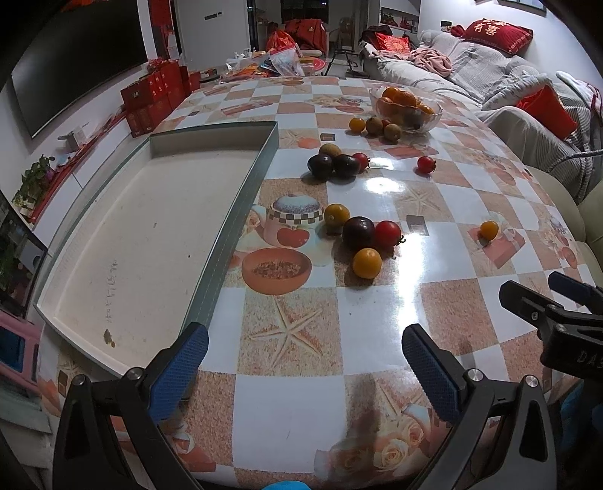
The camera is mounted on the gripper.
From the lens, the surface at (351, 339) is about 144 mm away.
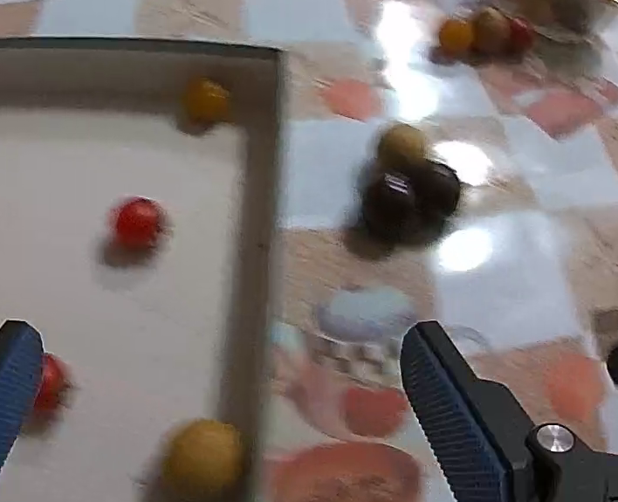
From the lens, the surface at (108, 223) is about 213 mm away.
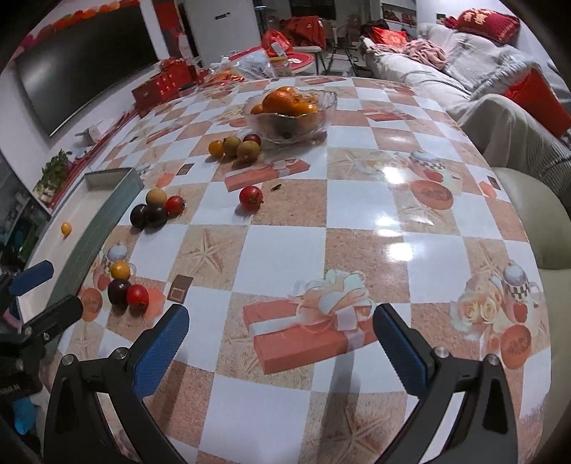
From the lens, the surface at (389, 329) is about 88 mm away.
